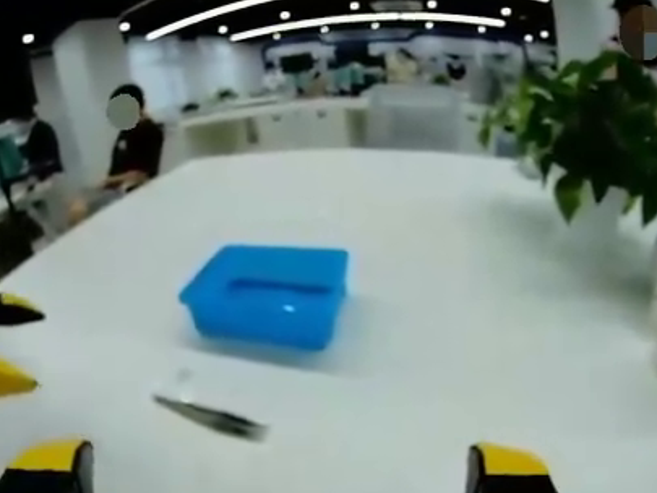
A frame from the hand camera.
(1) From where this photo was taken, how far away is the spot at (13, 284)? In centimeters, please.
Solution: 50.8cm
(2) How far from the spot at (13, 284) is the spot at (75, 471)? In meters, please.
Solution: 0.752m
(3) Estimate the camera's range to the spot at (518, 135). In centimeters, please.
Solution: 49.7cm
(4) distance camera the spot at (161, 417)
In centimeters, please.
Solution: 26.2cm
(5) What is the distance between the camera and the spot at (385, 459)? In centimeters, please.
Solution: 22.7cm
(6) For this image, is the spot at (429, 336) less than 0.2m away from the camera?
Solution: no
